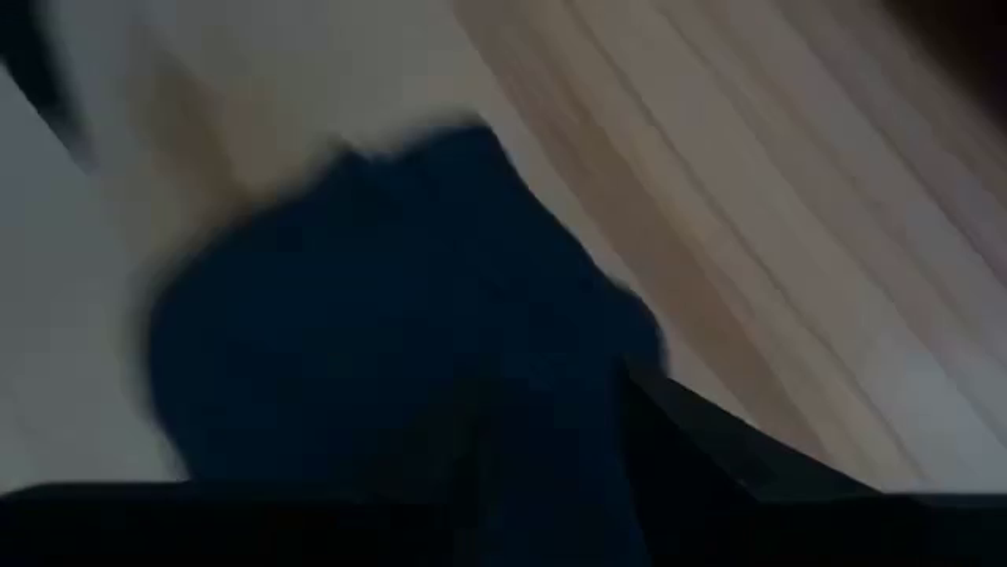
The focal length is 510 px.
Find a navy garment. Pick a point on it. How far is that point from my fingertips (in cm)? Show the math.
Where the fingertips would meet: pixel (557, 374), depth ~ 10.9 cm
Navy garment: pixel (397, 331), depth ~ 17.2 cm
Forward = object depth - fingertip depth = 17.2 - 10.9 = 6.3 cm
Right of the fingertips ~ -4.8 cm
Down from the fingertips ~ -0.3 cm
Distance = sqrt(forward**2 + right**2 + down**2) = sqrt(6.3**2 + (-4.8)**2 + (-0.3)**2) = 7.9 cm
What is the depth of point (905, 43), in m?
0.245
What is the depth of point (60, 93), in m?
0.114
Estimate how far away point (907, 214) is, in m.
0.219
